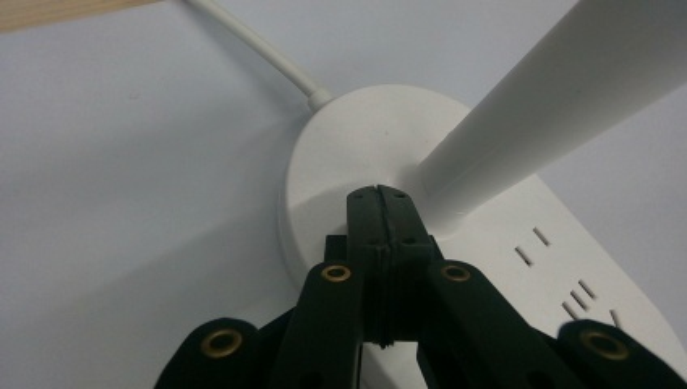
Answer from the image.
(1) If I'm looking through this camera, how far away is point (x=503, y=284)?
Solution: 11.7 cm
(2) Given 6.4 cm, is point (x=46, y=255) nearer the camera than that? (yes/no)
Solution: no
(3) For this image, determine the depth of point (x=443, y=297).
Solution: 6.4 cm
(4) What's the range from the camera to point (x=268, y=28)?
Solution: 17.5 cm
